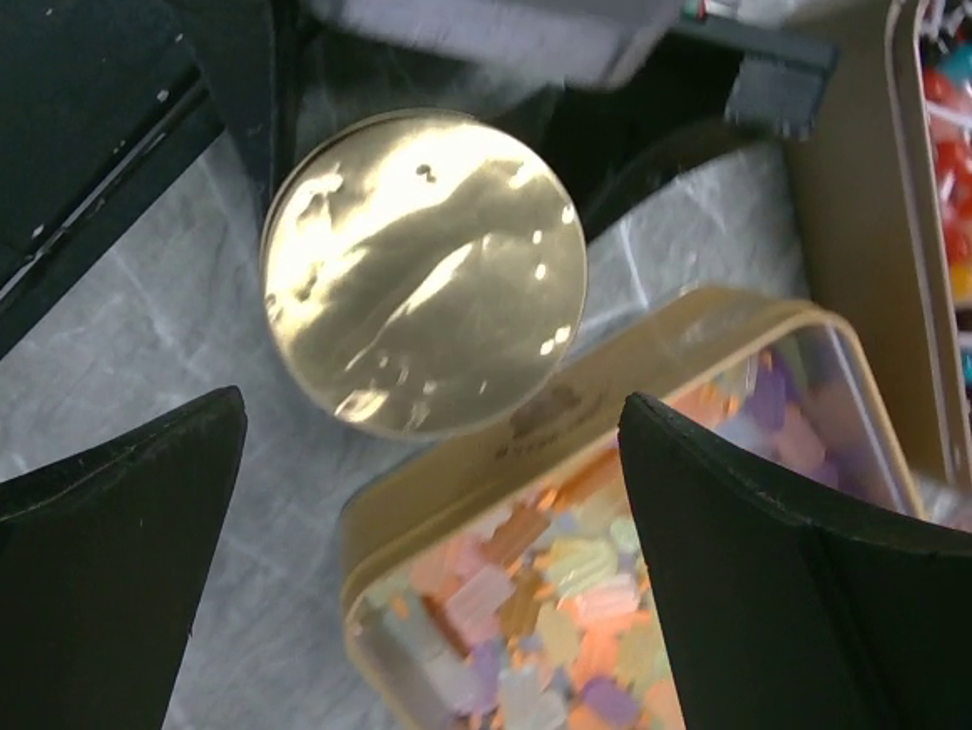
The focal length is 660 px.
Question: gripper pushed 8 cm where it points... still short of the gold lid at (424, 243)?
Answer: no

